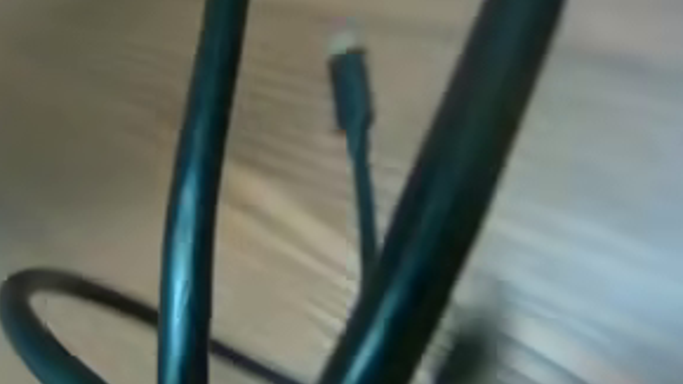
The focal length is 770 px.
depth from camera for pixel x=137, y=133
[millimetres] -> Around 359 mm.
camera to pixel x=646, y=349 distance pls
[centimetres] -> I'd estimate 25.8 cm.
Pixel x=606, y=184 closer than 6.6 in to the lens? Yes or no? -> No
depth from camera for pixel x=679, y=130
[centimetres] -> I'd estimate 26.9 cm.
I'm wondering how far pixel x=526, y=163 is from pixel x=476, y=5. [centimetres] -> The distance is about 6.6 cm.
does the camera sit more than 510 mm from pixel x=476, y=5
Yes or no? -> No
